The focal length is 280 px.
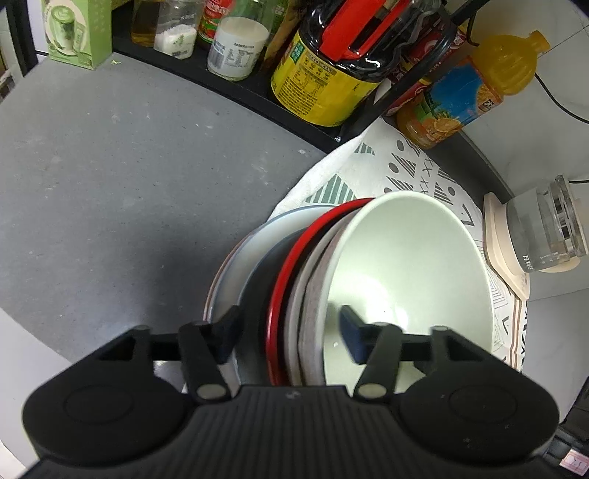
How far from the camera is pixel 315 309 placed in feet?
0.325

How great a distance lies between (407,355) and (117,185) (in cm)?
24.1

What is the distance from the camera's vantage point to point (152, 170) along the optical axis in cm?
21.5

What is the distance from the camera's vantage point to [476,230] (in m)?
0.397

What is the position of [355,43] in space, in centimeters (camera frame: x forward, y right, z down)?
(18.7, 5.6, -17.7)

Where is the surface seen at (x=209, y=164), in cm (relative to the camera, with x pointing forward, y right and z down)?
(23.9, -7.6, -7.5)

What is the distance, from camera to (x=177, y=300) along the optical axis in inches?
7.88

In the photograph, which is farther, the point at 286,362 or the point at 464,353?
the point at 286,362

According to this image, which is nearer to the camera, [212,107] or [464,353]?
[464,353]

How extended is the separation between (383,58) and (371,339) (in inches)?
9.09

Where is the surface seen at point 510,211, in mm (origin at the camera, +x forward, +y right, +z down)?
(374, 392, -63)

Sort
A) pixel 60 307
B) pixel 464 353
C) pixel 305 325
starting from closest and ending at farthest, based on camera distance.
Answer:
pixel 464 353 → pixel 305 325 → pixel 60 307

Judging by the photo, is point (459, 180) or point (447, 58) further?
point (459, 180)

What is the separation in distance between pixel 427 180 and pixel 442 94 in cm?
13.4

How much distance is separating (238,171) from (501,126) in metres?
0.460

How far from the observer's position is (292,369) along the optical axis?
10.3cm

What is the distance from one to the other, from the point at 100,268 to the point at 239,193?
0.457 feet

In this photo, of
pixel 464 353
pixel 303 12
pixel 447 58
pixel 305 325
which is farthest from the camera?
pixel 447 58

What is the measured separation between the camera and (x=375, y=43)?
0.185m

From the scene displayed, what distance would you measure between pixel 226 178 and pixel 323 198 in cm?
9.8

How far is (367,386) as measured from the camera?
0.063m

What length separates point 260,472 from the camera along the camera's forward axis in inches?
1.44

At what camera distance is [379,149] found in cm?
33.4
